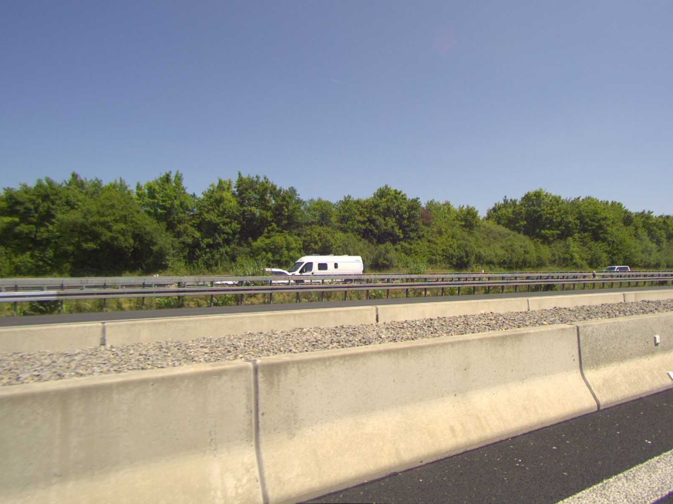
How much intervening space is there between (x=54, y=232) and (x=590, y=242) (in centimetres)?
7833

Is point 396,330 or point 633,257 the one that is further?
point 633,257

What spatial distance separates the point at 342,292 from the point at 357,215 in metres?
34.7

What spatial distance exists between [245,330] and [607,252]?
8468 cm

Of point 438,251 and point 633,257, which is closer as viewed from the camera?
point 438,251

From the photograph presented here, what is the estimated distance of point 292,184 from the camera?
5535 cm

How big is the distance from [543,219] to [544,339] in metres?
80.8

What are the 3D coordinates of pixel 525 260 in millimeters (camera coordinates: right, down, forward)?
(29417, 1206, 63613)

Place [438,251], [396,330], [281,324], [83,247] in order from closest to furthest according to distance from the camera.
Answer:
[396,330], [281,324], [83,247], [438,251]

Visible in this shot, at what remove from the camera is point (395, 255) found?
5674cm

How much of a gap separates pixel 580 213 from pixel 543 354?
83.3 metres

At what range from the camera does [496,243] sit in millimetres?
63072

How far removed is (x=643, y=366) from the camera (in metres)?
4.85

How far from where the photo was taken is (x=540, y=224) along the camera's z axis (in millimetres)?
71030

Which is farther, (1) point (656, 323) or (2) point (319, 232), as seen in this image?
(2) point (319, 232)

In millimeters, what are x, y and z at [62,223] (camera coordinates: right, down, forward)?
(-28491, -2894, 43723)

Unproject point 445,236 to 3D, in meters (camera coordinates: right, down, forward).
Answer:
(15.88, -2.17, 60.19)

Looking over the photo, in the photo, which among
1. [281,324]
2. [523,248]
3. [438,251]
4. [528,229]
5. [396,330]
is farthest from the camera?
[528,229]

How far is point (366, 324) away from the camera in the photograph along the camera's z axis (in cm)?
543

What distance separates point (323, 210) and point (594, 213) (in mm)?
51555

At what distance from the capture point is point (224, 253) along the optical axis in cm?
4827

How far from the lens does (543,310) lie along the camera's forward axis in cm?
696

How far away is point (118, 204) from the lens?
146ft
